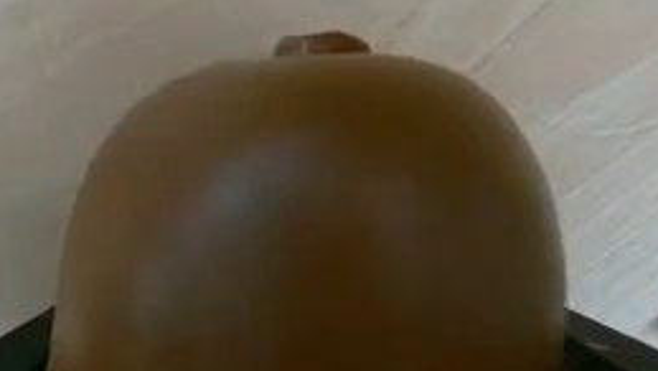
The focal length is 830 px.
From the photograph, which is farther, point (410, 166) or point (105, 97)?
point (105, 97)

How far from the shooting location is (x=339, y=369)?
0.208 feet

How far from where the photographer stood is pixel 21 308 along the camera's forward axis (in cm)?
10.1

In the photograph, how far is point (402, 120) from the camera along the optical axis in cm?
6.7

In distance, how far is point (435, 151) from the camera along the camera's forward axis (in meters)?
0.07

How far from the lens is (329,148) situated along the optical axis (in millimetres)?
65

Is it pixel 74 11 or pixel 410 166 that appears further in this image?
pixel 74 11

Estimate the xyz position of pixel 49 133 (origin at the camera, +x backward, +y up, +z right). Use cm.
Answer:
(-9.7, 0.6, -3.4)

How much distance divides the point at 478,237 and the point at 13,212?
0.194 feet

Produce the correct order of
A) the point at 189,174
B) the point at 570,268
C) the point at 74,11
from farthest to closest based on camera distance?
the point at 570,268
the point at 74,11
the point at 189,174

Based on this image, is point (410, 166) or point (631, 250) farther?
point (631, 250)

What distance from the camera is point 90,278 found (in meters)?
0.07

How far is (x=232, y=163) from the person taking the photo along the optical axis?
6.4 cm

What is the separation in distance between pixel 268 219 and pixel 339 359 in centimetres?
1.2

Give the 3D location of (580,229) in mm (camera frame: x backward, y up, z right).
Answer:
(-118, -6, 33)

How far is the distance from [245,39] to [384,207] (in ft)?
0.14

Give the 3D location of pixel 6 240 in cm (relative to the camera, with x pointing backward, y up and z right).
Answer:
(-9.8, -0.7, -4.0)

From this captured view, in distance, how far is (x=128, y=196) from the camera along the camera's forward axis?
0.223 feet

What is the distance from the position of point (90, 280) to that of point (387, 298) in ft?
0.08

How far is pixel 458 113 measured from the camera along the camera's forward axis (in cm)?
7.1

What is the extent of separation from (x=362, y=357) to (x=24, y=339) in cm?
4.2

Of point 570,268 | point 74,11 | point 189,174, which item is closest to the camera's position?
point 189,174
